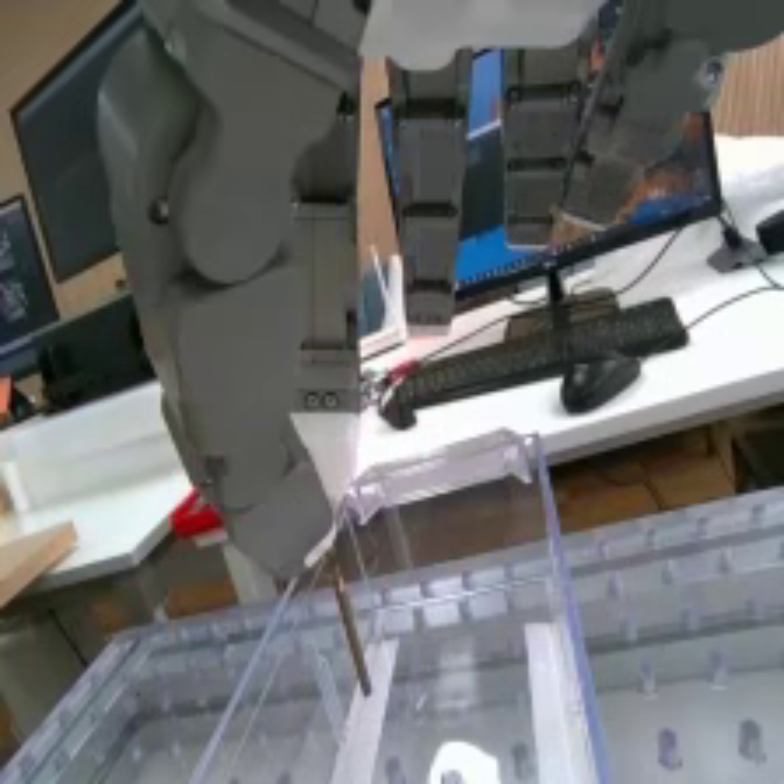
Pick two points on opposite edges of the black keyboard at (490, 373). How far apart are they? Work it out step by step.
True span ≈ 42.9 cm
Edge pixels: (384, 405), (676, 319)
Span in the image = sqrt((676 - 384)^2 + (405 - 319)^2) = 304 px
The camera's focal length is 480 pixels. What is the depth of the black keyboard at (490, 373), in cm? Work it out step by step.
Depth = focal length * true span / span in the image = 480 * 42.9 / 304 = 67.7 cm
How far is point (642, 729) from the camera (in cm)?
19.7
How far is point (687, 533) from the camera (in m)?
0.242
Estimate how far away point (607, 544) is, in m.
0.256
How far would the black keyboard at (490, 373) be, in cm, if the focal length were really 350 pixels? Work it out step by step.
Depth = focal length * true span / span in the image = 350 * 42.9 / 304 = 49.4 cm
